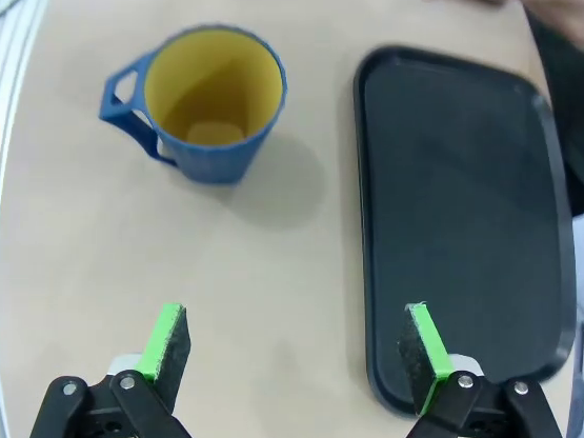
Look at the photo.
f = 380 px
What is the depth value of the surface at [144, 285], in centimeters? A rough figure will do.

It's about 28 centimeters away.

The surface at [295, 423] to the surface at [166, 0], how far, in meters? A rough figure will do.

Around 0.41 meters.

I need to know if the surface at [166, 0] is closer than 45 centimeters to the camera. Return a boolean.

True

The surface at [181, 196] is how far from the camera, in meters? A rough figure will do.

Maybe 0.30 meters.

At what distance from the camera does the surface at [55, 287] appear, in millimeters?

Somewhere near 264 millimeters.

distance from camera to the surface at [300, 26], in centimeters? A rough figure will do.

34 centimeters.

